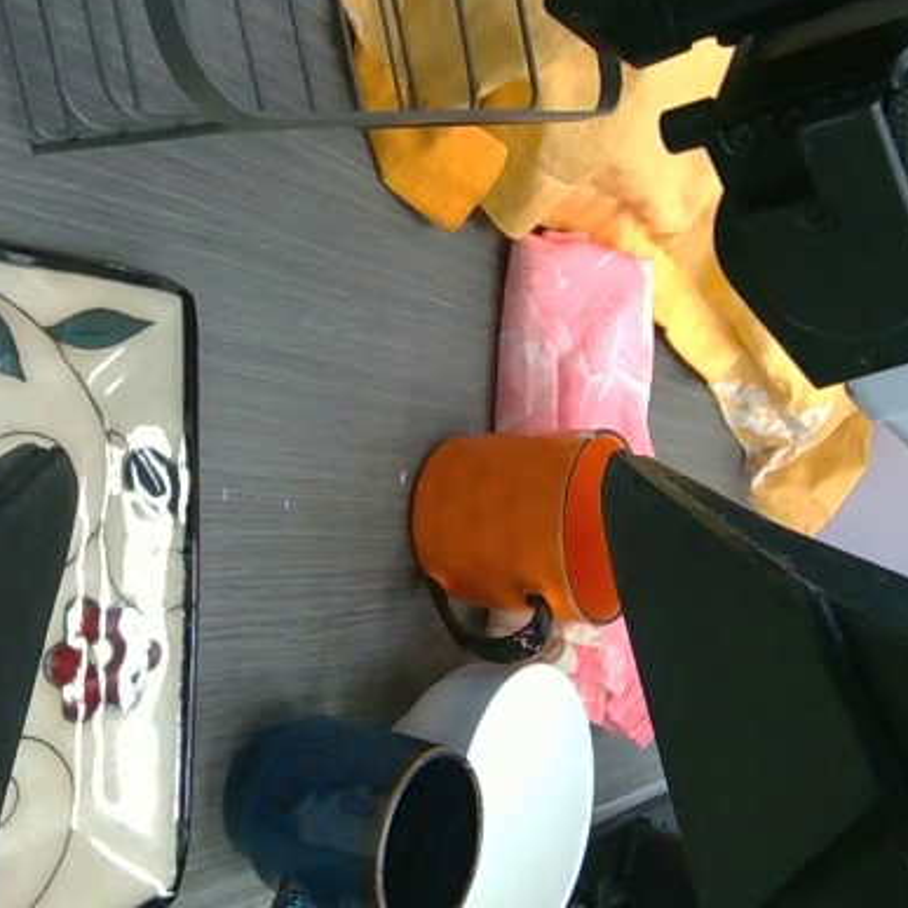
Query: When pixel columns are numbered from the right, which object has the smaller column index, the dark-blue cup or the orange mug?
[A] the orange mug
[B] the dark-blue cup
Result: [A] the orange mug
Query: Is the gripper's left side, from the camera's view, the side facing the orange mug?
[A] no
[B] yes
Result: [A] no
